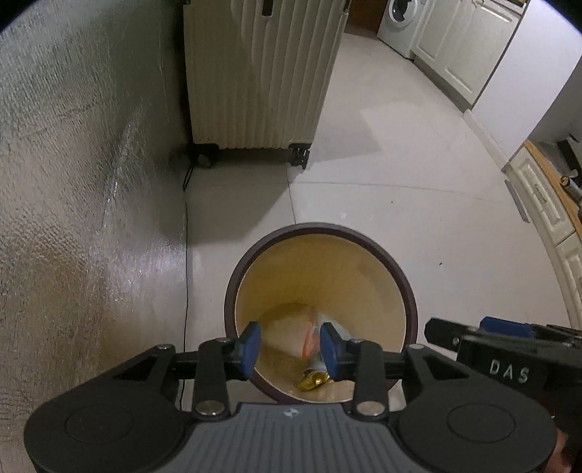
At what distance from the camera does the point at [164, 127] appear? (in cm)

41.4cm

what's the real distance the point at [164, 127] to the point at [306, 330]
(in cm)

47.8cm

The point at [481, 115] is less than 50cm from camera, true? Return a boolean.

false

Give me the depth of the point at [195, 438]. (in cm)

4.8cm

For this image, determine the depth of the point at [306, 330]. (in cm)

53.2cm

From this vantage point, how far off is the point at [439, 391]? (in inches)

2.4in

